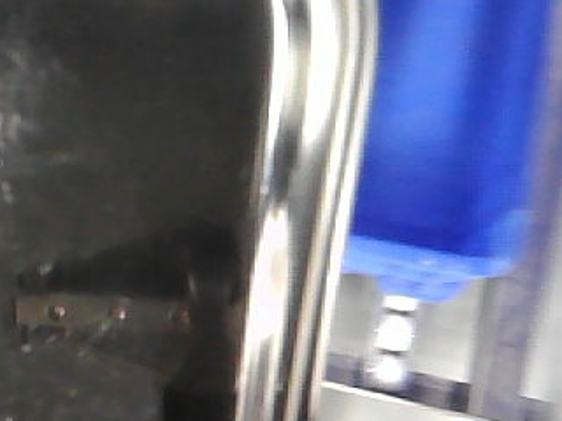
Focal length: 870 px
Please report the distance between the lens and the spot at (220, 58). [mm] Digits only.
149
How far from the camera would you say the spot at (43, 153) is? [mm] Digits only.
157
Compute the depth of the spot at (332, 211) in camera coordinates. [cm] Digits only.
13.9
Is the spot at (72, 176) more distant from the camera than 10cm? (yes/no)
Yes.
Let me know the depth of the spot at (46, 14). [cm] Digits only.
15.4
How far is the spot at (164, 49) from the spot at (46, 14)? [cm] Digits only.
2.2
